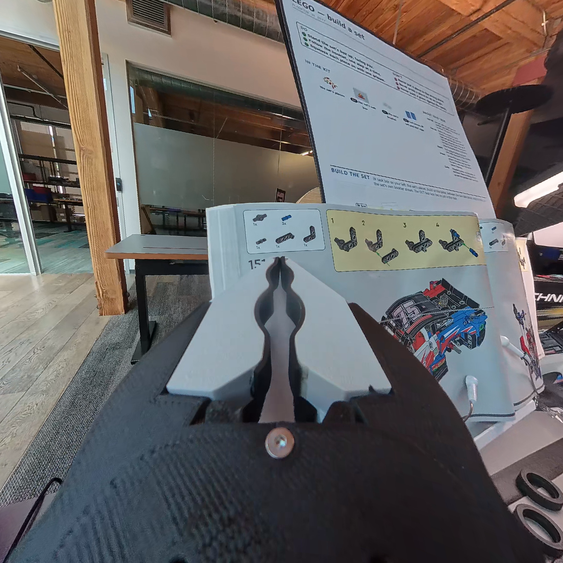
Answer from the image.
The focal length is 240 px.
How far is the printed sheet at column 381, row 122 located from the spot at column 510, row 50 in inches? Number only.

199.8

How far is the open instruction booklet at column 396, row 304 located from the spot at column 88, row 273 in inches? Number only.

151.8

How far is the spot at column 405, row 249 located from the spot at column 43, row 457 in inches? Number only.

58.1

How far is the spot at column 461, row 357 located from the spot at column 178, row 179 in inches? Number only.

140.3

